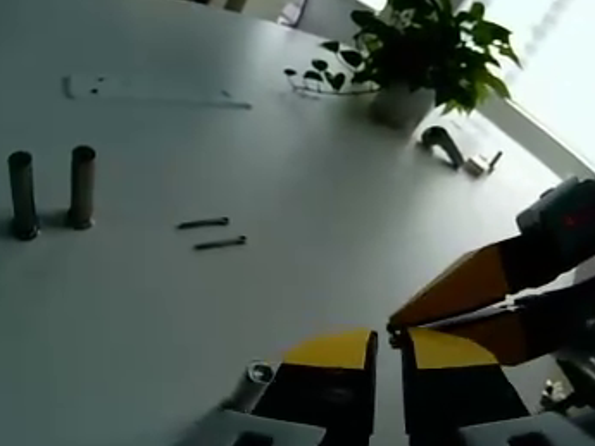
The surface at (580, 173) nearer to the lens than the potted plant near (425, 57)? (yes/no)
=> No
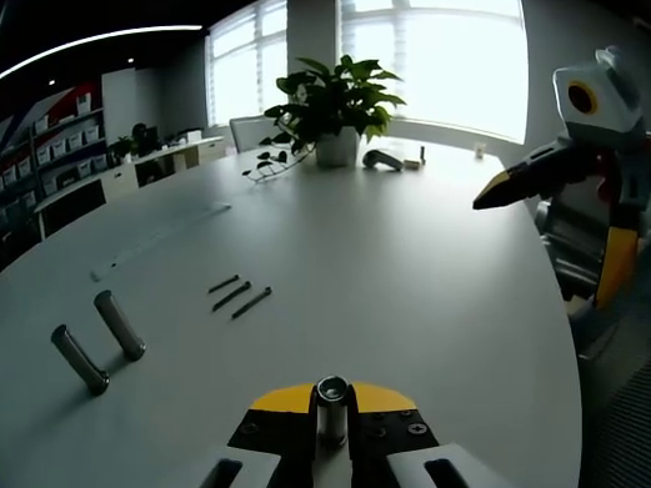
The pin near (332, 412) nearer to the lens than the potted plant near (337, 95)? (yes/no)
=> Yes
